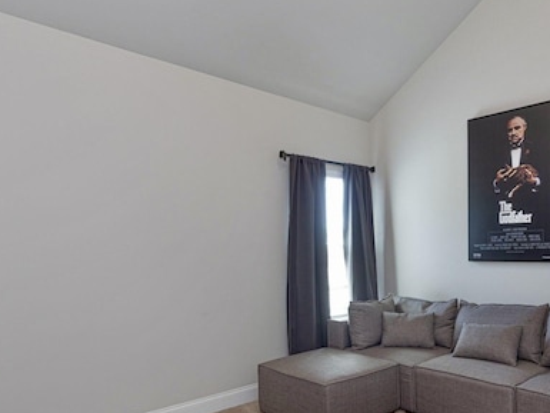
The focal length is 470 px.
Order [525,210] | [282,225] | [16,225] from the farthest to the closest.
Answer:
[282,225] → [525,210] → [16,225]

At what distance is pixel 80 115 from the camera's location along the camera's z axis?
3168mm

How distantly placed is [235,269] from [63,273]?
4.05 feet

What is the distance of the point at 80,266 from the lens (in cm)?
310

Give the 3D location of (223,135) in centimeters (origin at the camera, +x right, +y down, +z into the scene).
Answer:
(-39, -55, 381)

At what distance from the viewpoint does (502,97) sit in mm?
3721

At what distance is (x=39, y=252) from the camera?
9.72ft

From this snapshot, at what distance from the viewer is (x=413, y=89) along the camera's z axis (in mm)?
4463

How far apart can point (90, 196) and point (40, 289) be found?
2.09 feet

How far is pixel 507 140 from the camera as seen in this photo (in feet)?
11.8

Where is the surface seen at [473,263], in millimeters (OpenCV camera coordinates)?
(1721, 494, 3851)

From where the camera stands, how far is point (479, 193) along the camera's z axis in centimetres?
376

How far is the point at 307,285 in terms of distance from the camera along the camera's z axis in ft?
13.4

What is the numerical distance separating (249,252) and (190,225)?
563mm

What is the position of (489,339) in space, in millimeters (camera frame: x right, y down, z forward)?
(1534, 951, 3132)

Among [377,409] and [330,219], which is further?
[330,219]

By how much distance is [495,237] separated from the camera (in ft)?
11.9

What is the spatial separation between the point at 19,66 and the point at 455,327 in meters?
3.49

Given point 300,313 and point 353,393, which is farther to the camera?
point 300,313

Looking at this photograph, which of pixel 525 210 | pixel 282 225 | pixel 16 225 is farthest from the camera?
pixel 282 225

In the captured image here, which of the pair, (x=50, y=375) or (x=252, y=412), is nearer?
(x=50, y=375)

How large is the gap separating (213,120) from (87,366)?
1949 mm

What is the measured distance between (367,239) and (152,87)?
2.38 m
